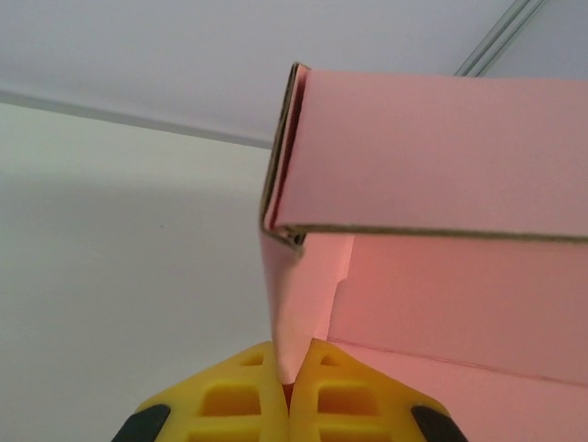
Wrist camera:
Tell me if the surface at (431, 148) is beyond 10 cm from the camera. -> no
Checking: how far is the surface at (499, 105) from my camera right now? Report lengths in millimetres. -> 74 mm
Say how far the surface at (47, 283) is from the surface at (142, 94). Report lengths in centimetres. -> 30.3 cm
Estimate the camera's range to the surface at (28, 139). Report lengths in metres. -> 0.392 m
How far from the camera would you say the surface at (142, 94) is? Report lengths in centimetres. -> 51.3 cm
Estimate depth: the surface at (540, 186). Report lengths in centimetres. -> 6.3 cm
